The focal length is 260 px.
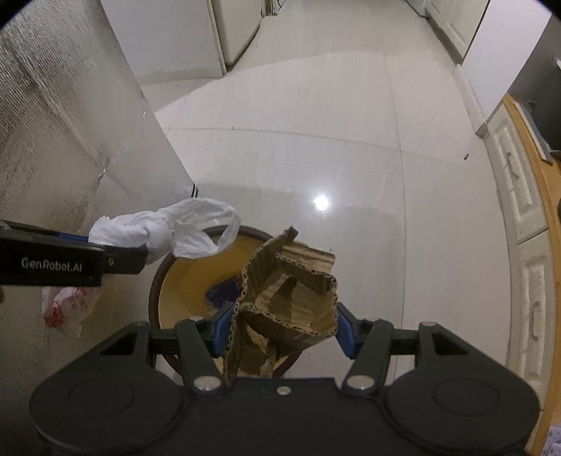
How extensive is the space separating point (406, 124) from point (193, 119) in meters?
0.746

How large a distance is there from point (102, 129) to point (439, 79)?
1295mm

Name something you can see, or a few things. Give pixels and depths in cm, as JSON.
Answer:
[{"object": "pale tiled floor", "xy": [316, 140], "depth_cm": 75.1}, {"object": "round bin", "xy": [182, 281], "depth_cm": 42.6}]

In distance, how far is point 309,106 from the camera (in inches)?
31.63

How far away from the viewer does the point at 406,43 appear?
0.994m

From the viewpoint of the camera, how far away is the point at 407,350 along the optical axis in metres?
0.085

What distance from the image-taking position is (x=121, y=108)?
12.28 inches

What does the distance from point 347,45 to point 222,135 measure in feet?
2.607

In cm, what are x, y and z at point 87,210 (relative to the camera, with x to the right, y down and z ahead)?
(-28.4, -4.7, 29.0)

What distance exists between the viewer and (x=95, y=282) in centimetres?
10.6

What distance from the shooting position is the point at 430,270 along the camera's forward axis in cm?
61.8

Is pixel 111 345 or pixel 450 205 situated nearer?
pixel 111 345

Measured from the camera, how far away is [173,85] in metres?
0.878

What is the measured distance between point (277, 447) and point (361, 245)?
0.638 m

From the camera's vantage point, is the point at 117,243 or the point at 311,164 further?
the point at 311,164

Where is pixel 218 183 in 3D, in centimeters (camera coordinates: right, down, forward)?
(-19.5, -17.1, 71.1)

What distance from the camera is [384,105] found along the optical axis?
80.8cm

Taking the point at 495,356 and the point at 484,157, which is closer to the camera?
the point at 495,356
